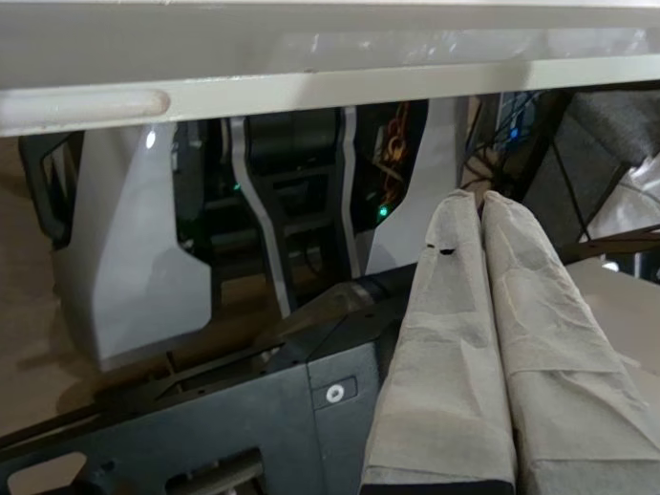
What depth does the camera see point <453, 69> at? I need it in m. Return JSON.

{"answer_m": 0.291}

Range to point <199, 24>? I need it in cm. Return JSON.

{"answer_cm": 25.4}

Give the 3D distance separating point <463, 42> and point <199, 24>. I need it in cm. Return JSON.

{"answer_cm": 12.3}

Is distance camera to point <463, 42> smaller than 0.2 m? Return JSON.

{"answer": false}

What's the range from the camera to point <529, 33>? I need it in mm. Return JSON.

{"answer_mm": 317}

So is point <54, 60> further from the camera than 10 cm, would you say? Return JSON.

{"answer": true}

